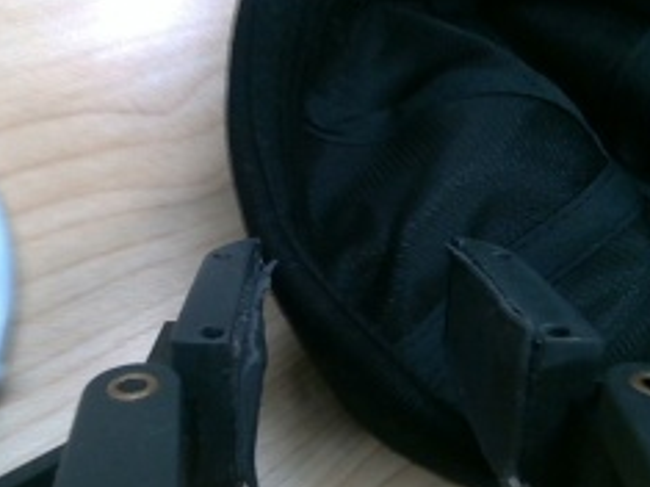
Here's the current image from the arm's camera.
[request] Is the point at (645, 424) farther from the camera than the point at (120, 172), or is it the other way around?
[reply] The point at (120, 172)
[request] Depth reading at the point at (607, 316)? No need to be exact.
[reply] 5 inches
[request] Check whether the point at (593, 394) lies at a greater depth than the point at (629, 336).
[reply] No
[request] Please report the distance between the lens and the point at (236, 31). No need to be exact.
[reply] 5 inches
[request] What's the camera's distance to the point at (620, 134)? No need to be exact.
[reply] 7 inches
